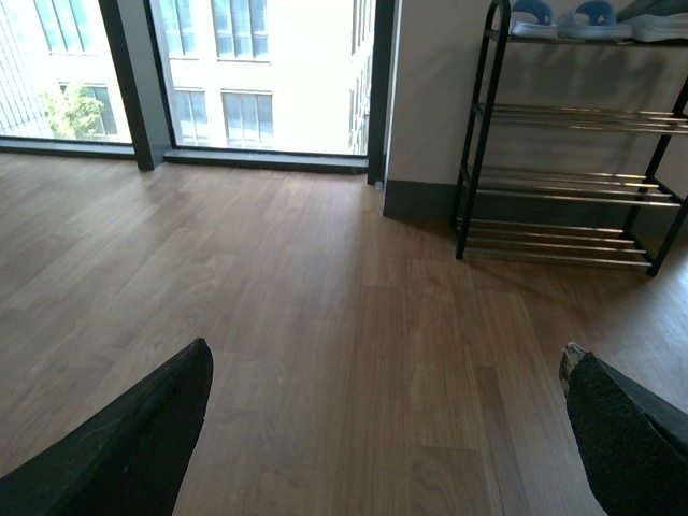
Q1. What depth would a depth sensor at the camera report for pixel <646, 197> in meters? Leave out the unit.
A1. 1.047

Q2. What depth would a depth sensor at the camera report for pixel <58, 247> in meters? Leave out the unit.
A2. 1.073

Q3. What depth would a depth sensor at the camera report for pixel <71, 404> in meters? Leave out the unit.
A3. 0.674

